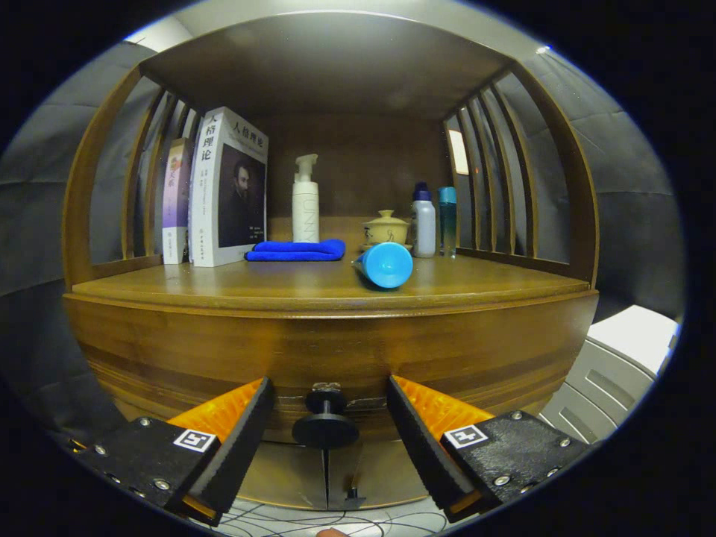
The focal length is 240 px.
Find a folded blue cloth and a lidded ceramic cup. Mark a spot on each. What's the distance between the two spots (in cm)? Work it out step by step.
Folded blue cloth: pixel (296, 250), depth ≈ 35.6 cm
Lidded ceramic cup: pixel (386, 227), depth ≈ 36.8 cm
Offset across the image ≈ 14.5 cm
Depth offset = 36.8 - 35.6 = 1.2 cm
Total distance = sqrt(offset across the image^2 + depth offset^2) = sqrt(14.5^2 + 1.2^2) = 14.5 cm
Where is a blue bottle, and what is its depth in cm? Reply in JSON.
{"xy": [385, 265], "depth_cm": 15.8}
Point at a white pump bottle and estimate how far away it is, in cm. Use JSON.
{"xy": [305, 200], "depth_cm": 38.7}
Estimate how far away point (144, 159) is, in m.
0.25
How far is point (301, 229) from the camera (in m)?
0.40
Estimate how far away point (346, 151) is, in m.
0.47
